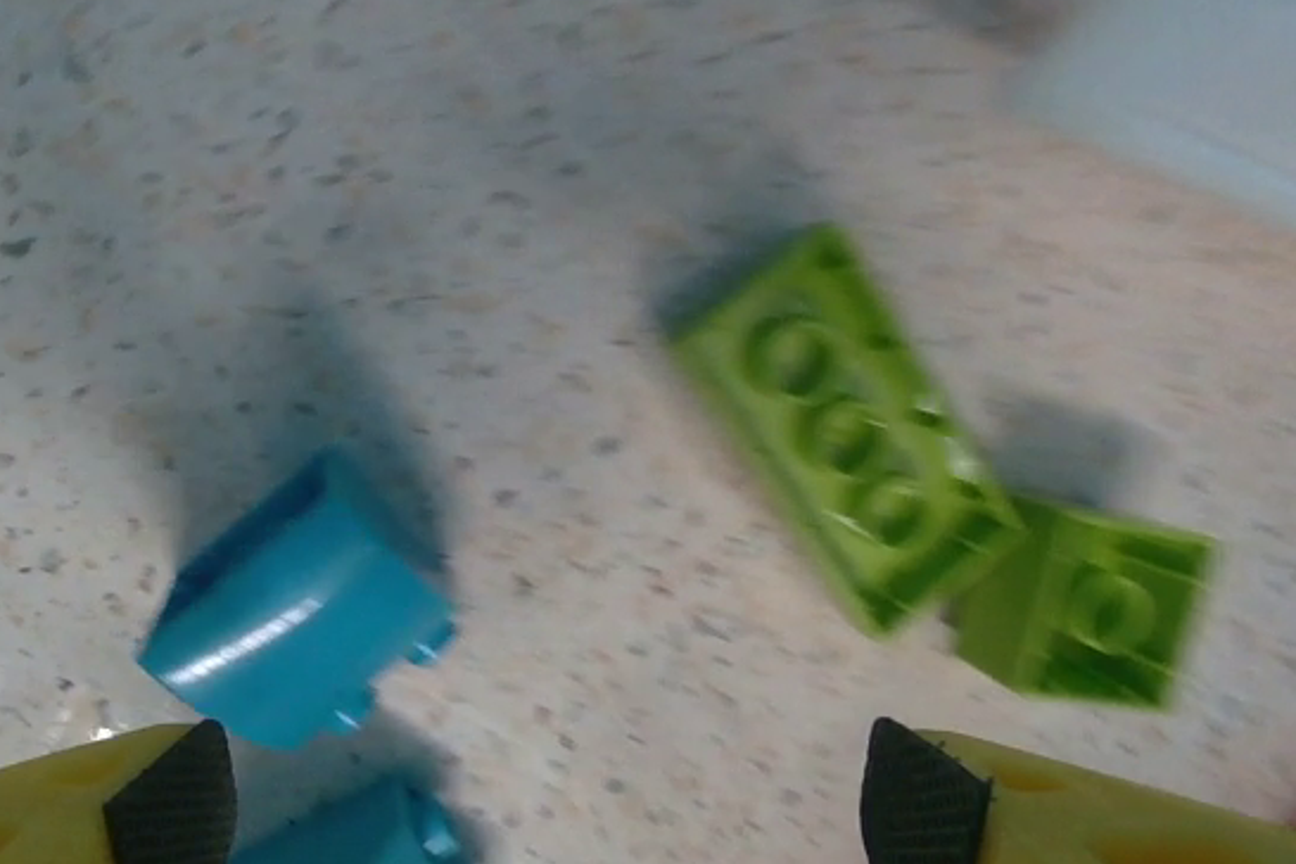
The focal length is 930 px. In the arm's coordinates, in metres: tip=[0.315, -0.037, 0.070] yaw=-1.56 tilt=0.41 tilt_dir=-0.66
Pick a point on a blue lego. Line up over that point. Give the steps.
Blue lego: at (281, 625)
Spot straight below the gripper: (455, 589)
Error right in the picture: about -0.026 m
Error up in the picture: about 0.007 m, ignoring height (the point only appears below the landing spot because of the viewpoint)
Picture right, in the arm's axes = (cos(yaw), sin(yaw)) = (cos(-1.56), sin(-1.56)) = (0.011, -1.000)
Picture up, in the arm's axes = (-sin(yaw), cos(yaw)) = (1.000, 0.011)
Move = error right * picture right + error up * picture up = -0.026 * (0.011, -1.000) + 0.007 * (1.000, 0.011) = (0.007, 0.026) m
Target = tip + move = (0.315, -0.037) + (0.007, 0.026) = (0.322, -0.011) m
Distance to move = sqrt(0.007^2 + 0.026^2) = 0.027 m
Already lined up (within 0.02 m)? 0.027 >= 0.02, so no
